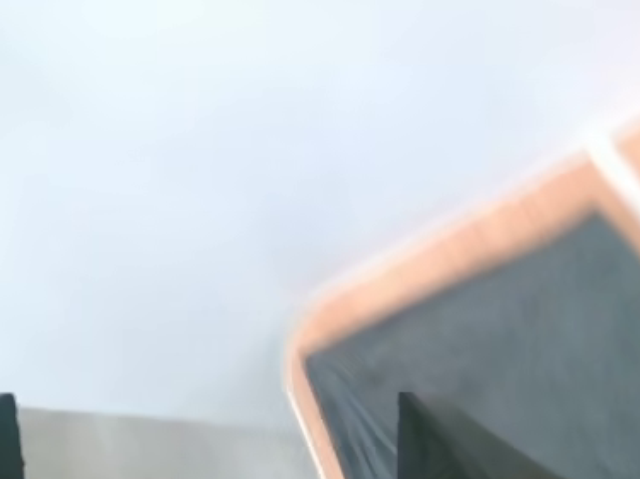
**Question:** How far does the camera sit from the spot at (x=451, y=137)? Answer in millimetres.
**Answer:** About 317 mm.

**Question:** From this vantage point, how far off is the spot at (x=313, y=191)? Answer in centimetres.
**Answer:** About 30.4 cm.

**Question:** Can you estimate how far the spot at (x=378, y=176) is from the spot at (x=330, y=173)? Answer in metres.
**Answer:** About 0.030 m.

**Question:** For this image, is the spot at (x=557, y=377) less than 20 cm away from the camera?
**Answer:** No.

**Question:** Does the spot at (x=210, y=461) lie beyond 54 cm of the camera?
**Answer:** Yes.

